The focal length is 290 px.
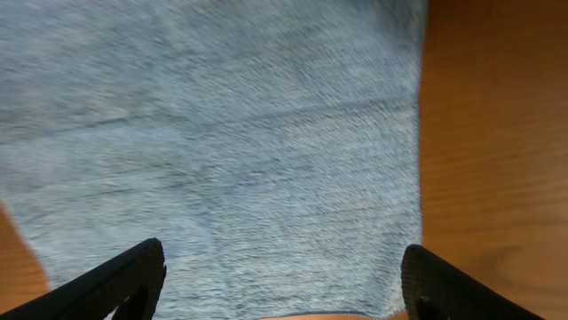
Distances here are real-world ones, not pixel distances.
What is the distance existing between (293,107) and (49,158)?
0.583 feet

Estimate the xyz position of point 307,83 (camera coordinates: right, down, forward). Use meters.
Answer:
(0.016, -0.045, 0.172)

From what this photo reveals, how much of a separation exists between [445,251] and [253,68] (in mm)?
184

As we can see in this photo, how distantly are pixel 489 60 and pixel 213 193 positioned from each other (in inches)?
7.40

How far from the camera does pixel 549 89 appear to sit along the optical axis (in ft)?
0.54

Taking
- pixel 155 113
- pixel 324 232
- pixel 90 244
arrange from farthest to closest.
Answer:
pixel 90 244
pixel 324 232
pixel 155 113

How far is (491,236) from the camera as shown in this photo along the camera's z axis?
0.653 ft

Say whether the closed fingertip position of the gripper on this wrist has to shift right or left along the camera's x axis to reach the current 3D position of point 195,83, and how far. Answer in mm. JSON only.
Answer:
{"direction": "left", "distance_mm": 53}

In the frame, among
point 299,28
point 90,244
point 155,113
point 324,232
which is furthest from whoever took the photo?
point 90,244

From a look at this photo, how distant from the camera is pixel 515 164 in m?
0.18

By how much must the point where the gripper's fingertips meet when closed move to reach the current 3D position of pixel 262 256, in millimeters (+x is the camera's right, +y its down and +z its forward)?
(-14, 40, 125)

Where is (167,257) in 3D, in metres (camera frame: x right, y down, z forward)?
(-0.090, 0.078, 0.227)

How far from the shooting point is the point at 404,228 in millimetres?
203

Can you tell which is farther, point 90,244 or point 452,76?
point 90,244

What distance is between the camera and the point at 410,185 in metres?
0.19

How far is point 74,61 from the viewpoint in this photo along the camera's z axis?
0.582 ft

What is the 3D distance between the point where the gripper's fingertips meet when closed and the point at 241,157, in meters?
0.11

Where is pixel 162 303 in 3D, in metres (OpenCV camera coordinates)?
(-0.102, 0.124, 0.246)

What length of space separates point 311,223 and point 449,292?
13.9 centimetres

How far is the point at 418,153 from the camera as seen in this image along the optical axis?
0.18m

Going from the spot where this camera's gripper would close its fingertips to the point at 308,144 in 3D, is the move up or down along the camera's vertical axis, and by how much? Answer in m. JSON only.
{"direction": "up", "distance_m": 0.044}

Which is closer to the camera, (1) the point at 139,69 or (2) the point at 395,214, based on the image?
(1) the point at 139,69

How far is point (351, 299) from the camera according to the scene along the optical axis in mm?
228

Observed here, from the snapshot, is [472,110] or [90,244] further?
[90,244]

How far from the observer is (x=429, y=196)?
0.19 meters

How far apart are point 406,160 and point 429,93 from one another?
4.3 cm

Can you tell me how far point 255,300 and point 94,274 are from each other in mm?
194
